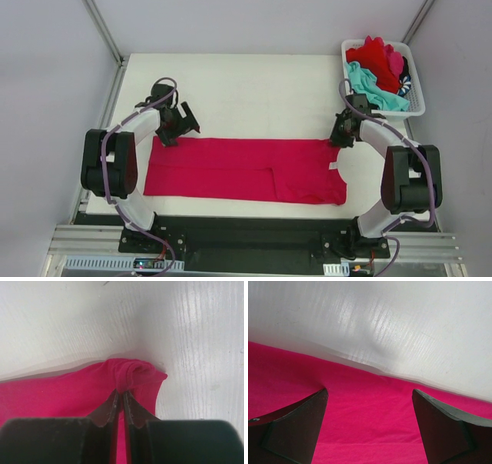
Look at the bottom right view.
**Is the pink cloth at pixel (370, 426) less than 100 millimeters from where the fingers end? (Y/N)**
Y

